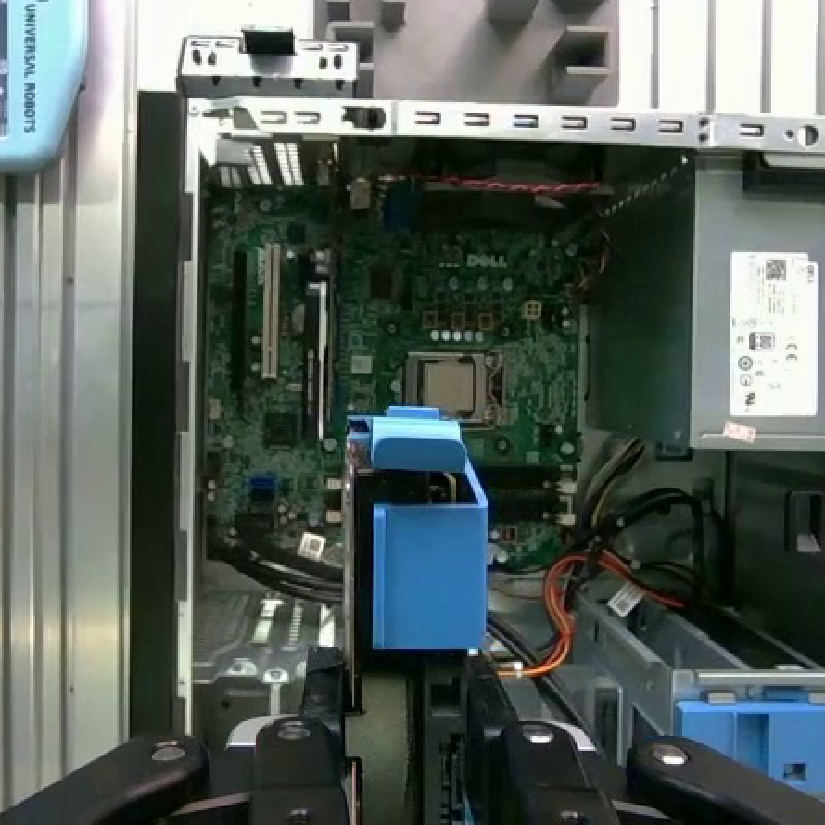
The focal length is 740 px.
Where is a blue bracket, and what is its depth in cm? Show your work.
Position in the image: (427, 545)
Edges: (373, 531), (486, 527)
Span in pixels = √((486 − 373)² + (531 − 527)²) = 113 px
Actual span ≈ 1.9 cm
Distance from the camera = focal length × actual span / span in pixels = 740 × 1.9 / 113 = 12.4 cm
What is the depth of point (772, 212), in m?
0.34
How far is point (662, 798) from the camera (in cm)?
9.9
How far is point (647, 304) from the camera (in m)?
0.40
